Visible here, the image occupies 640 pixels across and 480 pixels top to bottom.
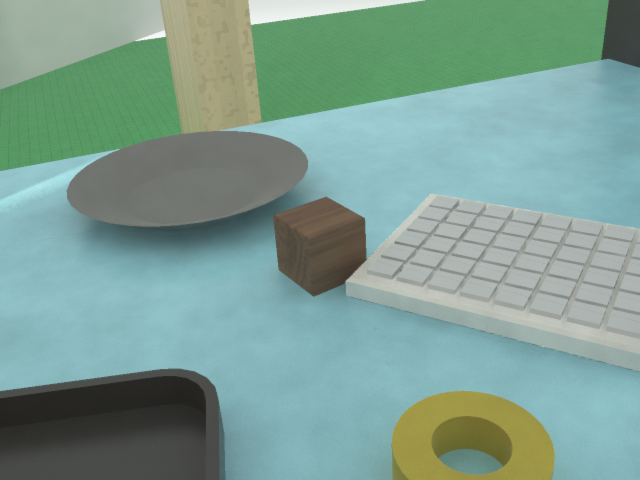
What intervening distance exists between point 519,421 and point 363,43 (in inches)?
155.72

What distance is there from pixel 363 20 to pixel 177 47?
9.013 feet

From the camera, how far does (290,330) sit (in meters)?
0.39

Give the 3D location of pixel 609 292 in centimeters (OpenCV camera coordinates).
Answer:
(15.5, 2.8, 37.0)

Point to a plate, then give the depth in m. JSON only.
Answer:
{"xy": [187, 180], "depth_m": 0.575}

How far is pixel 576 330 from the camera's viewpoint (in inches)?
13.67

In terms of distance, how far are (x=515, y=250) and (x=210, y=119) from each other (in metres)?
1.69

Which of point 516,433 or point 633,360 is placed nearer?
point 516,433

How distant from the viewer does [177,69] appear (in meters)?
2.23

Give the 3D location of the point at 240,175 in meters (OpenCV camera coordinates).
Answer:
(-0.066, -0.054, 0.577)

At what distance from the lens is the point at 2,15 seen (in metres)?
3.59

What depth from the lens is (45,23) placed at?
384.5cm

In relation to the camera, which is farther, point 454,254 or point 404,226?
point 404,226

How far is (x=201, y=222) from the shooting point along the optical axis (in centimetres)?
46.4

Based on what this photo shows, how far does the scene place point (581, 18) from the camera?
4.26m

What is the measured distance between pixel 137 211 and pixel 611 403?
35.7 cm

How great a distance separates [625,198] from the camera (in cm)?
50.4
